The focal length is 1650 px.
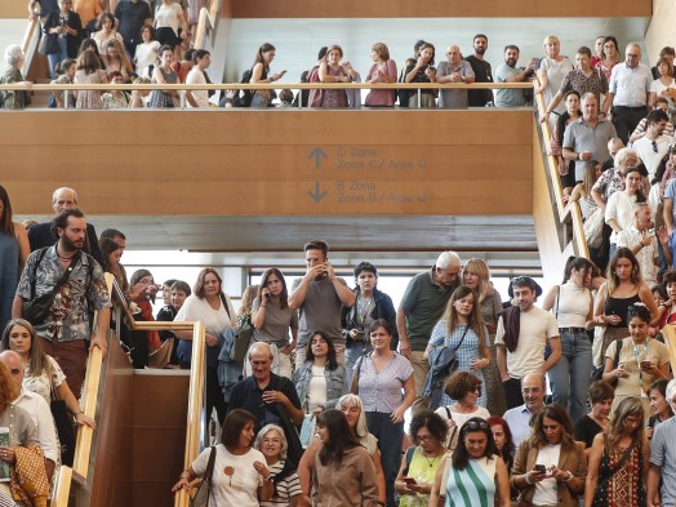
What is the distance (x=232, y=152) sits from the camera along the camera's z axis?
67.1 ft

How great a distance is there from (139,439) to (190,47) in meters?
9.38

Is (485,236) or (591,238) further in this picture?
(485,236)

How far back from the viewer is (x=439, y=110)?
68.2ft

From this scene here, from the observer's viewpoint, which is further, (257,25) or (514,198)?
(257,25)

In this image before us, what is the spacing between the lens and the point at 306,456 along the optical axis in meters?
11.0

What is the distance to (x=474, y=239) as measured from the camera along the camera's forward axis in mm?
21684

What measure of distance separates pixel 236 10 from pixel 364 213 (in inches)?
250

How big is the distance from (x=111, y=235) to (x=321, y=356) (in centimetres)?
186

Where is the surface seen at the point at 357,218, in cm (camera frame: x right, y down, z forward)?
(25, -43, 2060)

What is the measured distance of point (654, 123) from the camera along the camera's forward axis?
16572 mm

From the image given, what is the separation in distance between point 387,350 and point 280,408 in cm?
91

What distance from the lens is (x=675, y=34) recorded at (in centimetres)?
2376

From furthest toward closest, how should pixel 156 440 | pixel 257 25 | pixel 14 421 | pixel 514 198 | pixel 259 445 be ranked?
pixel 257 25, pixel 514 198, pixel 156 440, pixel 259 445, pixel 14 421

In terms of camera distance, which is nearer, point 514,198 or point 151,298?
point 151,298

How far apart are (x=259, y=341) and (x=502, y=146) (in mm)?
8509

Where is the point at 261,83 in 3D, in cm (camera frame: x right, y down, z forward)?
(-96, -213, 2077)

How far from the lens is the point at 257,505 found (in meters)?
10.8

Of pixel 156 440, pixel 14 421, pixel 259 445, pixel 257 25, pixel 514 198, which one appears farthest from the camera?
pixel 257 25

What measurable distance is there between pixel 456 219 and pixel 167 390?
7.66m

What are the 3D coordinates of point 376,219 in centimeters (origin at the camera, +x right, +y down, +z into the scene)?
(47, -42, 2067)

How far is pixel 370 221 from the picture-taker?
815 inches

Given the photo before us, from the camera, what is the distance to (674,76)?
1806cm
